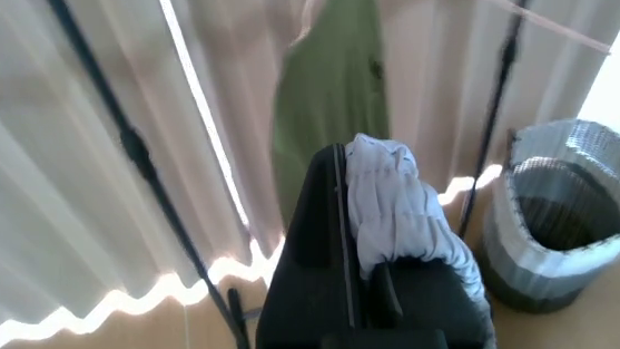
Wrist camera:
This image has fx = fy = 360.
Does the surface at <66, 269> fall at a range of less than 250 centimetres from the camera? True or false?
True
Does the surface at <158, 258> fall at a range of less than 200 centimetres from the camera? True or false?
True
Does the surface at <609, 167> fall at a range of less than 60 centimetres from the camera? True or false?
False
Does the surface at <160, 269> fall at a range of less than 230 centimetres from the camera? True or false?
True
Does the surface at <205, 200> fall at a range of less than 52 centimetres from the camera? True or false?
False
Does the surface at <279, 30> fall at a range of less than 180 centimetres from the camera? True or false?
True
The surface at <458, 40> closer than 73 centimetres to the lens? True or false?
False
Please give distance of the surface at <609, 167> from the surface at <158, 258>. Roughly is fine. Say it as you would aloud.
One hundred thirty-five centimetres
